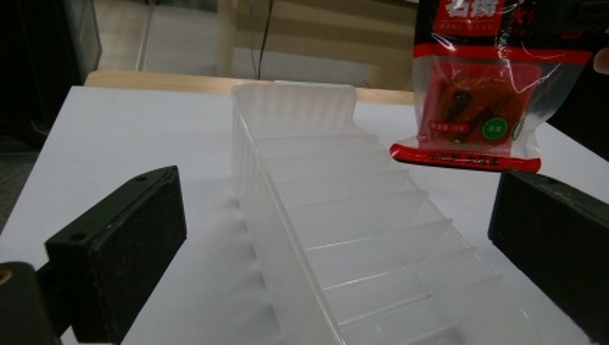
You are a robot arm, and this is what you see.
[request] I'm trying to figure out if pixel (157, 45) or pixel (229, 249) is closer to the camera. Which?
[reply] Pixel (229, 249).
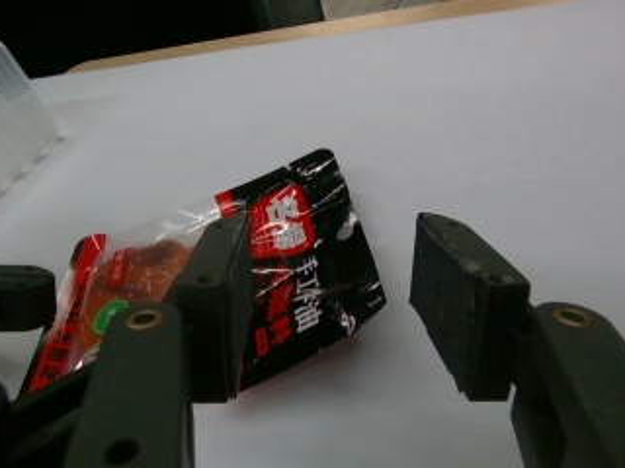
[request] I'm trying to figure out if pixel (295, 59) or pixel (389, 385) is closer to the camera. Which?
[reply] Pixel (389, 385).
